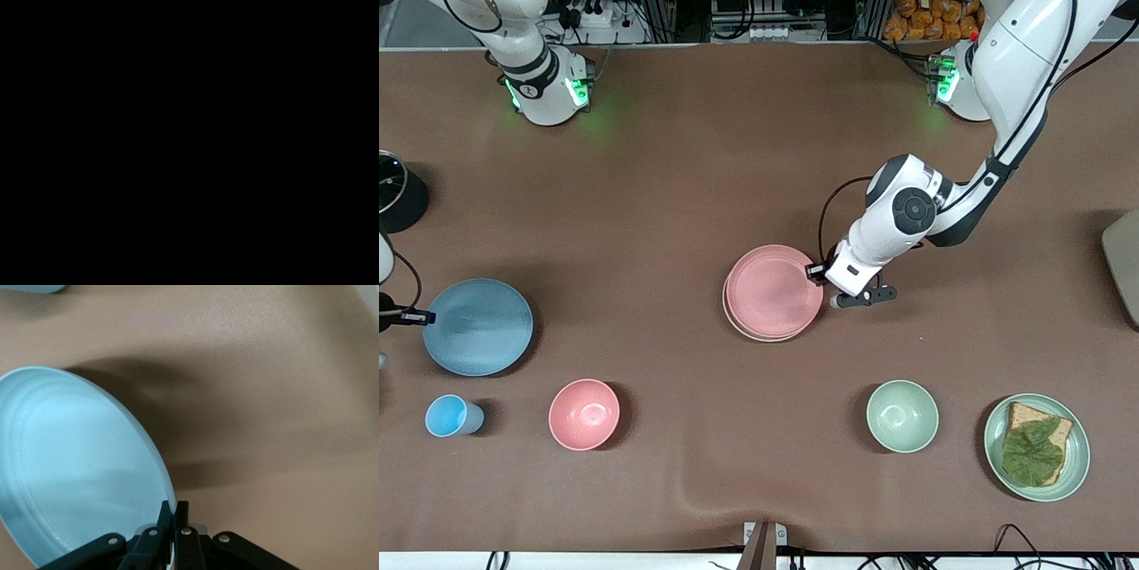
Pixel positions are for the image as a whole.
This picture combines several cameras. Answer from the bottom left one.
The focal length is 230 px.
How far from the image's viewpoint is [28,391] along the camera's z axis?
17.7 centimetres

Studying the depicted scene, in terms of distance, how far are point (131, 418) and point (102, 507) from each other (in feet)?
0.320

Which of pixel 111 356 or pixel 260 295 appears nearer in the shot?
pixel 260 295

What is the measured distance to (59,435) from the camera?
0.630 feet

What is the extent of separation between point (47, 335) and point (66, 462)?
10.7 cm

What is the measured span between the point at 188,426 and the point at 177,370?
1.96 inches

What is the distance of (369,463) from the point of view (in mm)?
203

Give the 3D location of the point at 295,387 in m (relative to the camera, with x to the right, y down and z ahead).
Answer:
(0.086, -0.033, 0.186)

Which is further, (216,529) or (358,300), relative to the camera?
(216,529)

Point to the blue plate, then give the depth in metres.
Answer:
(71, 469), 0.200 metres

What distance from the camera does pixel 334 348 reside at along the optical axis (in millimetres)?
175

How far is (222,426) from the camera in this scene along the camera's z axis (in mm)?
201

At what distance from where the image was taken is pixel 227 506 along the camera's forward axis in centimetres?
22.7

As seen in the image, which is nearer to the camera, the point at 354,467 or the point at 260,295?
the point at 260,295

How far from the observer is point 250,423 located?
198mm

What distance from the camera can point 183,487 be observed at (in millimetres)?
223

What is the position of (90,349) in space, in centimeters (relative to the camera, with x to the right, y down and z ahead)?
(-8.2, -6.4, 18.6)

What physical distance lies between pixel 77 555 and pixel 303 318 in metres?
0.203
